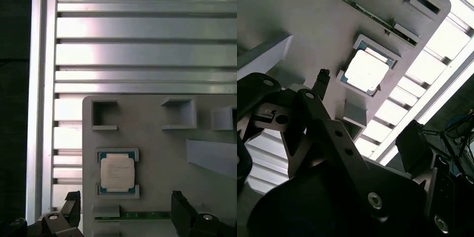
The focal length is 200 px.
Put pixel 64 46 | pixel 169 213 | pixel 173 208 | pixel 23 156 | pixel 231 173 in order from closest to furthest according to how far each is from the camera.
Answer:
pixel 173 208 → pixel 231 173 → pixel 169 213 → pixel 64 46 → pixel 23 156

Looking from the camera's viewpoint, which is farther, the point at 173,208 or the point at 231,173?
the point at 231,173

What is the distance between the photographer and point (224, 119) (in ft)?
0.797

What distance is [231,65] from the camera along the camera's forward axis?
28.2 cm

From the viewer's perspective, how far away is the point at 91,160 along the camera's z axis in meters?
0.264

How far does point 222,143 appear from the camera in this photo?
18.3 cm

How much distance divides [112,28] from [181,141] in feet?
0.616

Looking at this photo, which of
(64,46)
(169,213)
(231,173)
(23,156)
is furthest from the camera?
(23,156)

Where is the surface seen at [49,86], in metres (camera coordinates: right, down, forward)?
(-0.098, -0.046, 0.278)

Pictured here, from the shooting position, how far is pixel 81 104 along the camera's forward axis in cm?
27.7

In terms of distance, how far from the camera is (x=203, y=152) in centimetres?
22.2

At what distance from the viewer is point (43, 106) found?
276mm

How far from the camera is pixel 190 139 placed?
26.5 cm

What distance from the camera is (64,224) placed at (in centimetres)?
9.5

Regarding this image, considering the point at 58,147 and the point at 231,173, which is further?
the point at 58,147

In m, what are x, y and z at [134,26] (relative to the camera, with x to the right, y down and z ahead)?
(0.023, -0.134, 0.284)

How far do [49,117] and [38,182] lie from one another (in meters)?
0.093

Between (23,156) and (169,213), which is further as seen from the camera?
(23,156)

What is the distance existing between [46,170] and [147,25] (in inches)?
9.93

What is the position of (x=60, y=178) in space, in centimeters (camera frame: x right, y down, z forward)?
(-8.0, 8.3, 27.1)

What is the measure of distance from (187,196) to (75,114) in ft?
0.624

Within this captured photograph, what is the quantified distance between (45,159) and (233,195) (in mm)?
262

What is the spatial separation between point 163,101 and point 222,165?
0.343 ft
